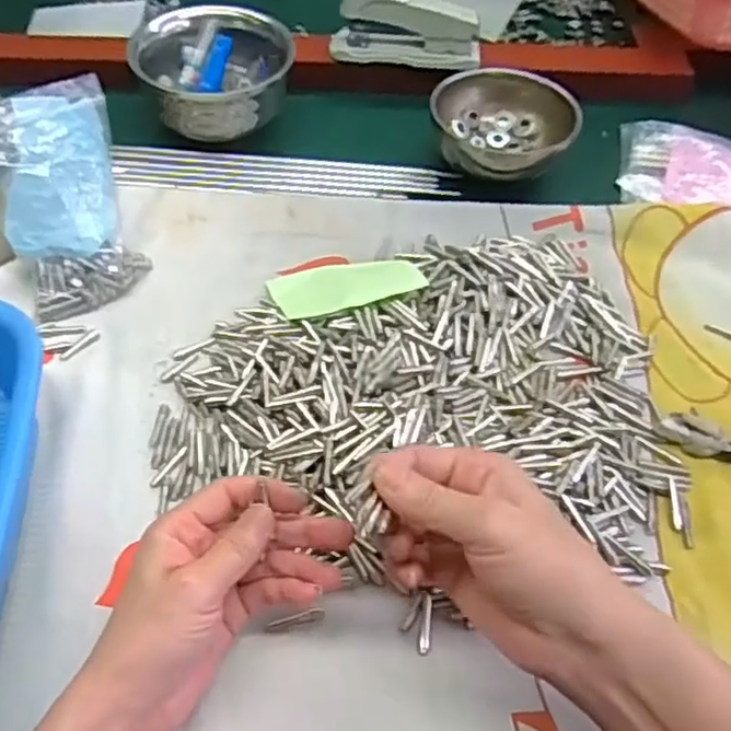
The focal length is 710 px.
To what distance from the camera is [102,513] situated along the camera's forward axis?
369 millimetres

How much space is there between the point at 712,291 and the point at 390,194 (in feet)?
0.771

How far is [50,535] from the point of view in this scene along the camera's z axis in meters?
0.356

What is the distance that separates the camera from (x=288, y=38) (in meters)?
0.566

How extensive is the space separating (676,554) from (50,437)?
1.152 ft

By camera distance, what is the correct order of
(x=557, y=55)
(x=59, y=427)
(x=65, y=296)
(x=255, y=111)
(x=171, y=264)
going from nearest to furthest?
(x=59, y=427)
(x=65, y=296)
(x=171, y=264)
(x=255, y=111)
(x=557, y=55)

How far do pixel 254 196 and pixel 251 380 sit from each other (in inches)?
6.98

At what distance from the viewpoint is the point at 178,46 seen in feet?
1.936

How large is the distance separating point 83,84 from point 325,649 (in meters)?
0.363

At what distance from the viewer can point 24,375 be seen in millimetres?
340

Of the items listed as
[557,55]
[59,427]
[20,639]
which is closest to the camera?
[20,639]

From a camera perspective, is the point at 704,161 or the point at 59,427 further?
the point at 704,161

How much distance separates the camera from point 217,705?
1.026 ft

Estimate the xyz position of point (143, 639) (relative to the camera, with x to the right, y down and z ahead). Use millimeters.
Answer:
(-89, 111, 271)

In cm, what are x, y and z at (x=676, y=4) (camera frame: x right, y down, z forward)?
(25.2, -29.3, 64.5)

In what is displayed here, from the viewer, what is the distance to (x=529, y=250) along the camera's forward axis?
0.516 m

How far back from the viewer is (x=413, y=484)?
284mm

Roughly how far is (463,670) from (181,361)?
0.807ft

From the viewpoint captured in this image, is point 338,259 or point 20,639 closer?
point 20,639

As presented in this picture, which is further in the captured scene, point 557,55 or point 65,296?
point 557,55

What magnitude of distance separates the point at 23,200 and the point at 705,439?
0.425 meters

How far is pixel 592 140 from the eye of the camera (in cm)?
62.9

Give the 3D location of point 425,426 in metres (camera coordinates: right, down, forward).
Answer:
(0.032, 0.034, 0.397)
